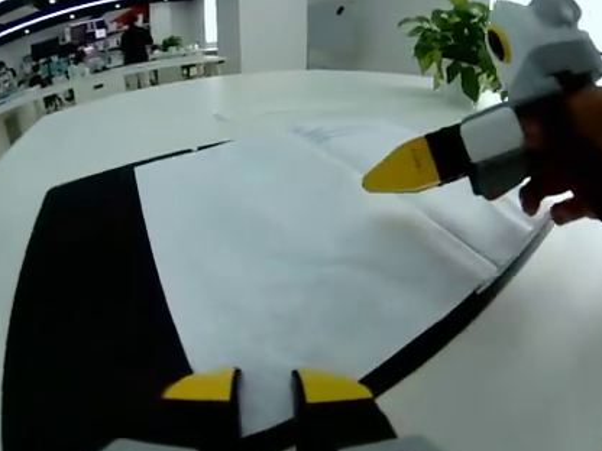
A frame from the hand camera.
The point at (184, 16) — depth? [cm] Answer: I'd say 525.9cm.
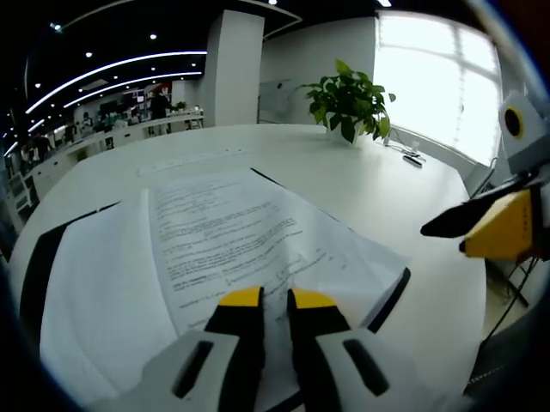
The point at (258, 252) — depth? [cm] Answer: I'd say 15.0cm.
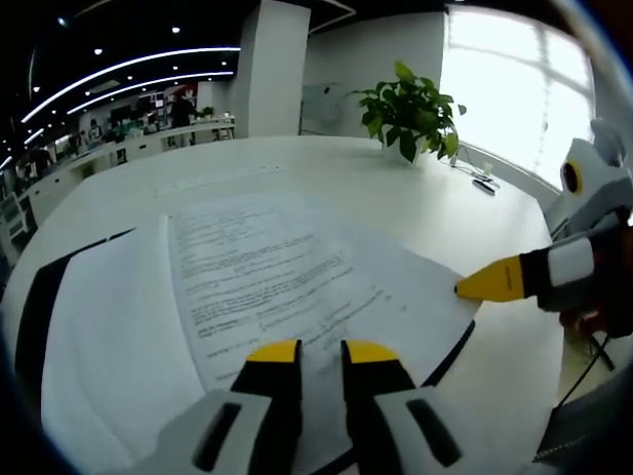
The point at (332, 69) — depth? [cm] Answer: I'd say 259.3cm.
